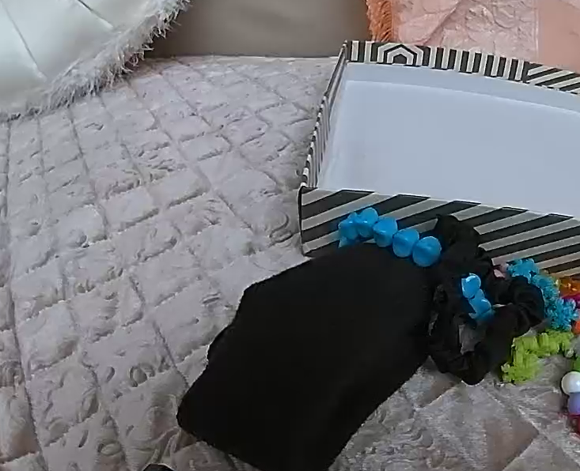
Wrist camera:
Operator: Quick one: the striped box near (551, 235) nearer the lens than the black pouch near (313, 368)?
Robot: No.
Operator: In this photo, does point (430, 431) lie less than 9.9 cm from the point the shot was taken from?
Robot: No.
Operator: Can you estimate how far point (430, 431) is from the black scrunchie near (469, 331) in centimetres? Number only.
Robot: 3.7
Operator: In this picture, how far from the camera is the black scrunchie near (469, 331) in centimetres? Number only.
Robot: 15.6
